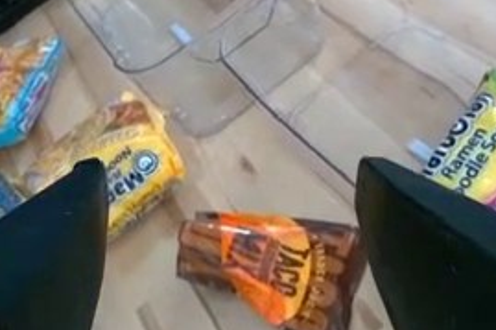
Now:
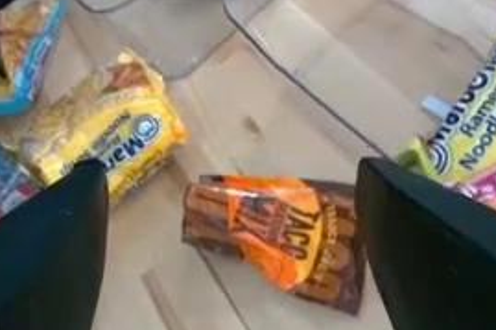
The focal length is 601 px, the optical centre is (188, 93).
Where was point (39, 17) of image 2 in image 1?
[37, 54]
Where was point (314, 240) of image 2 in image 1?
[303, 277]
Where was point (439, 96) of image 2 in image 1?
[423, 140]
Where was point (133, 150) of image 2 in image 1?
[133, 184]
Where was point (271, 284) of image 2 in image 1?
[262, 320]
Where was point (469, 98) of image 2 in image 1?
[450, 143]
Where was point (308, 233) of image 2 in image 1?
[298, 270]
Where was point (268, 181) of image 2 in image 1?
[261, 219]
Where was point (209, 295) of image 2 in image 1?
[202, 329]
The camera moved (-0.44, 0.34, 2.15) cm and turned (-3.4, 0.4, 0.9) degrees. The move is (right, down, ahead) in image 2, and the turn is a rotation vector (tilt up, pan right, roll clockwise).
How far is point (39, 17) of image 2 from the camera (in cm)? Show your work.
Same point in image 1: (37, 54)
Lens distortion: small
With the camera's turn undone = (37, 54) rotated by (3.4, -0.4, -0.9) degrees = (31, 20)
Shift in x = 31 − 39 = -8 px, too small to triangulate
Depth by eye ≈ 61.3 cm
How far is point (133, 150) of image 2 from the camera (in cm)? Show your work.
Same point in image 1: (133, 184)
Lens distortion: small
With the camera's turn undone = (133, 184) rotated by (3.4, -0.4, -0.9) degrees = (130, 149)
Shift in x = 130 − 133 = -3 px, too small to triangulate
Depth by eye ≈ 42.7 cm
